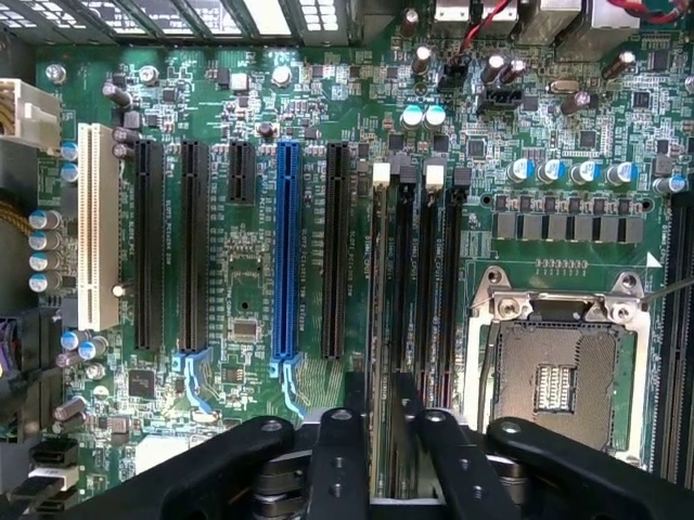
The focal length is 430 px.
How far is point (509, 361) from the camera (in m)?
0.182
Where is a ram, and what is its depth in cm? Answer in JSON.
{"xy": [378, 281], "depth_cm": 18.3}
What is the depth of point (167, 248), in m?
0.188
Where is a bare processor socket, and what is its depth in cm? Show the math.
Position in the image: (554, 380)
Edges: (466, 353), (646, 366)
Apparent size = sqrt((646 - 466)^2 + (366 - 353)^2) = 180 px
True size ≈ 7.7 cm
Depth = focal length * true size / apparent size = 430 * 7.7 / 180 = 18.4 cm
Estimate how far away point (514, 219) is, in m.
0.176
